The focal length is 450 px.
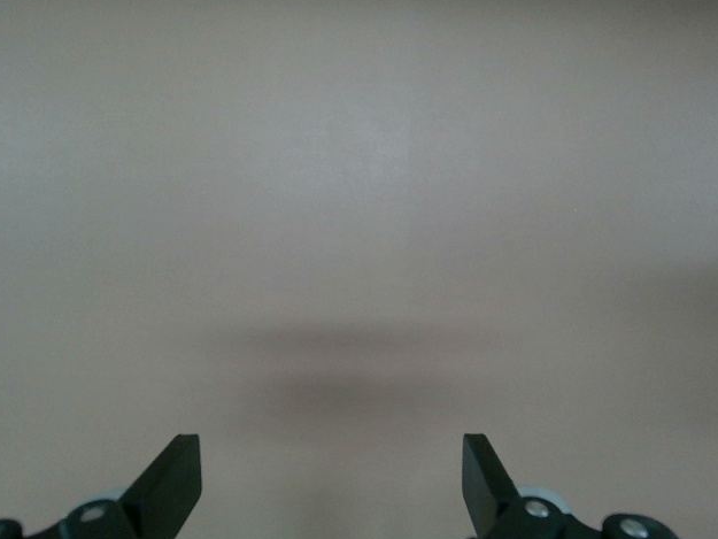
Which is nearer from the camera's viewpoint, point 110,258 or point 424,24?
point 424,24

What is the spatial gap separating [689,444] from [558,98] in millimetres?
506

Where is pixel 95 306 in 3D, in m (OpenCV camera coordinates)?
(-0.357, 0.050, 0.601)

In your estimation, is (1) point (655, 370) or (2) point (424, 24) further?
(1) point (655, 370)

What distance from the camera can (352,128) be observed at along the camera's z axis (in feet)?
1.879

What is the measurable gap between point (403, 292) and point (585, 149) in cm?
29.8

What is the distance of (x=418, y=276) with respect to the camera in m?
0.591

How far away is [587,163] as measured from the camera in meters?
0.573

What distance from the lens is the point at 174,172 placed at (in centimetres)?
58.2

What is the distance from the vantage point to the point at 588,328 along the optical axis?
23.41 inches

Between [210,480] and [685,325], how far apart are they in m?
0.688

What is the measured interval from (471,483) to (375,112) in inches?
19.96

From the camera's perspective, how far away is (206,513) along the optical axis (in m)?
0.629

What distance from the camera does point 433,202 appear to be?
22.88 inches

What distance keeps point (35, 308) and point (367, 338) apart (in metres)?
0.454

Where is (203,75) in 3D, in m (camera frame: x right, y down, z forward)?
(-0.198, -0.249, 0.569)

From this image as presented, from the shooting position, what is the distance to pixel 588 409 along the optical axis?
606 millimetres

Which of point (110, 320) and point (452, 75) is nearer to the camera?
point (452, 75)

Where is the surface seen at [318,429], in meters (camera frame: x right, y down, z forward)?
(-0.056, 0.221, 0.614)

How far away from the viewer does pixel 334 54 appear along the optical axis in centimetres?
56.4

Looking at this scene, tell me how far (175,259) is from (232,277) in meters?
0.080
